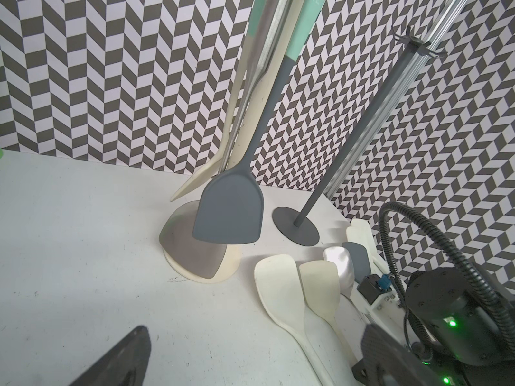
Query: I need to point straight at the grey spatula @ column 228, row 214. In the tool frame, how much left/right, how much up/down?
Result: left 0.7 inches, down 1.9 inches
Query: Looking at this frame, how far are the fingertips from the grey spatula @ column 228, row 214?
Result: 7.5 inches
